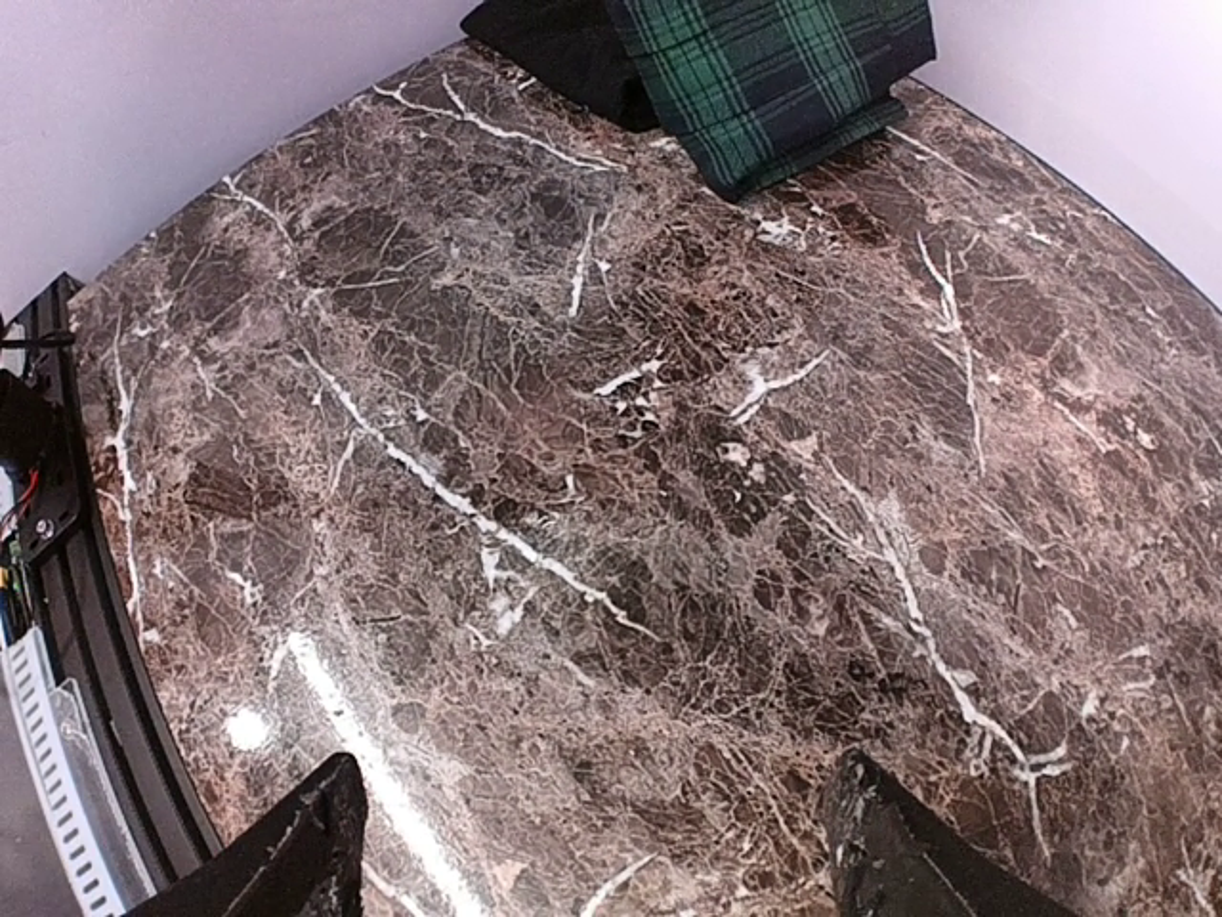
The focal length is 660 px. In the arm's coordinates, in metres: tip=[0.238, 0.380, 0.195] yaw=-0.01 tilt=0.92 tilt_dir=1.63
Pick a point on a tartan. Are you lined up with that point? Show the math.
Tartan: at (766, 86)
Going straight down, the gripper lands at: (633, 778)
Offset right in the picture ≈ 0.092 m
Offset up in the picture ≈ 0.352 m
Picture right, in the arm's axes = (cos(yaw), sin(yaw)) = (cos(-0.01), sin(-0.01)) = (1.000, -0.010)
Picture up, in the arm's axes = (-sin(yaw), cos(yaw)) = (0.010, 1.000)
Move = offset right × picture right + offset up × picture up = 0.092 × (1.000, -0.010) + 0.352 × (0.010, 1.000) = (0.096, 0.351) m
Target = tip + move = (0.238, 0.380) + (0.096, 0.351) = (0.334, 0.731) m
Length of the move = √(0.096² + 0.351²) = 0.364 m
Lined up (within 0.02 m)? 0.364 ≥ 0.02, so no
